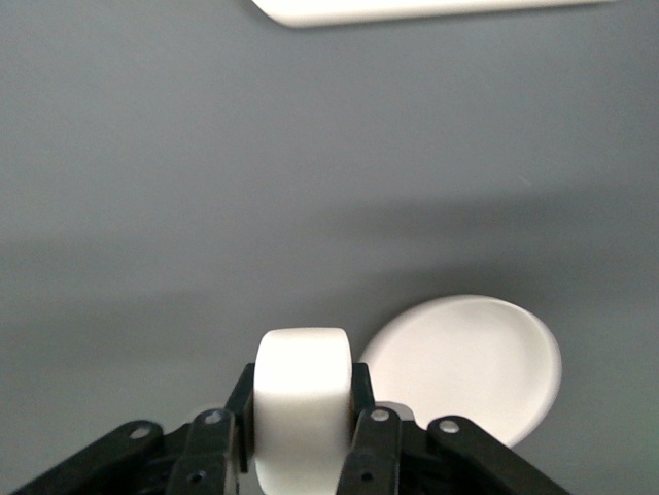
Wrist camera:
Operator: Check the distance from my fingertips to the off-white bun.
Robot: 37 millimetres
Operator: What's the depth of the plate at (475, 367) in this frame?
Robot: 416 millimetres
Operator: For alignment with the plate, what lateral step should the arm take?
Robot: right: 159 millimetres
